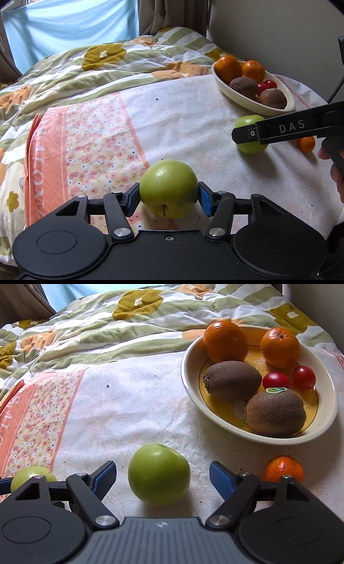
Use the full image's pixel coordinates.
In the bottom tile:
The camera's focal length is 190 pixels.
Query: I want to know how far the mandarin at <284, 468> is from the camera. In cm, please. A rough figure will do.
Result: Approx. 14 centimetres
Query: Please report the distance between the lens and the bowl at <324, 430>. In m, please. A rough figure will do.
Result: Approx. 0.15 metres
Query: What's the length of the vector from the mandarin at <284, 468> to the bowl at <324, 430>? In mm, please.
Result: Approx. 62 millimetres
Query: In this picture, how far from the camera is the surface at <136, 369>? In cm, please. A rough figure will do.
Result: Approx. 28 centimetres
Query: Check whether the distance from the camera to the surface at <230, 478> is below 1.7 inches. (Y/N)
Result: N
